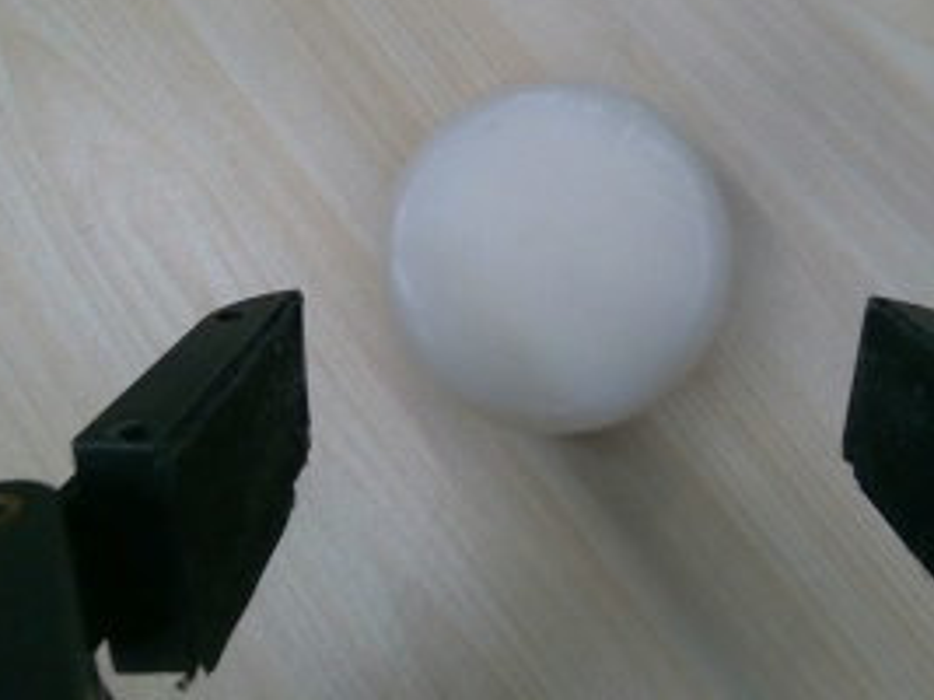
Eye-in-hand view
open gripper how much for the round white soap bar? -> Maybe 6.1 centimetres.
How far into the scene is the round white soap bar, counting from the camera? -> Estimated at 13.2 centimetres.
